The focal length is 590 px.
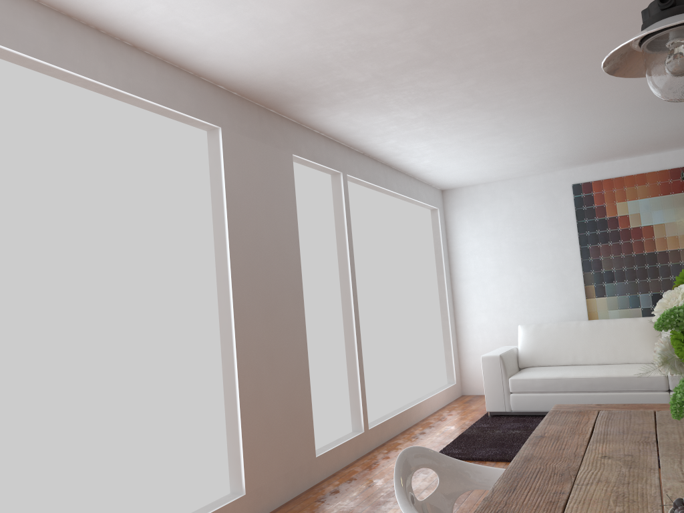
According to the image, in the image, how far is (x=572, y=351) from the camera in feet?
18.9

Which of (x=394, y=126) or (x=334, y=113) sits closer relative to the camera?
(x=334, y=113)

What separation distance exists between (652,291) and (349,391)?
11.9 ft

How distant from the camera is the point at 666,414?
1824 millimetres

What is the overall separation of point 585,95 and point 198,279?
19.0 ft

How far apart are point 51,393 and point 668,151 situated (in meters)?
7.40

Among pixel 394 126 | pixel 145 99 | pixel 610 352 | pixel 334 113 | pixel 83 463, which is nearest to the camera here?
pixel 145 99

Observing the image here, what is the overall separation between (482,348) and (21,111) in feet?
20.0

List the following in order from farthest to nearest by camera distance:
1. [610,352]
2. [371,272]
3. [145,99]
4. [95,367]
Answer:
[371,272] > [95,367] > [610,352] > [145,99]

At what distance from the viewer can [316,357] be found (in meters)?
8.55

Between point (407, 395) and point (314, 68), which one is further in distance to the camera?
point (407, 395)

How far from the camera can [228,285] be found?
3392mm

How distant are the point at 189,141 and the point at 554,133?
5056 mm

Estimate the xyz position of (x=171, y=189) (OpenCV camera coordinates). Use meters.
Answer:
(-2.37, -0.93, 8.24)

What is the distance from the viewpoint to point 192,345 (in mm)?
8135

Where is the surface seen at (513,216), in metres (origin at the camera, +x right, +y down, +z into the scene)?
(2.01, -0.47, 6.95)

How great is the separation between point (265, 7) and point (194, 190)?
19.7 ft

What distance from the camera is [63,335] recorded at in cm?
724

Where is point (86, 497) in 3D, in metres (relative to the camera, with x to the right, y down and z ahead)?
(-2.86, 2.71, 6.64)

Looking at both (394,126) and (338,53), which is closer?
(338,53)

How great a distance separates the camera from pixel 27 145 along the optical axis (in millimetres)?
7043

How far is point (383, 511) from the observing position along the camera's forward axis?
3.30 m

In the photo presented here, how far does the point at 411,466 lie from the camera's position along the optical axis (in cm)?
171
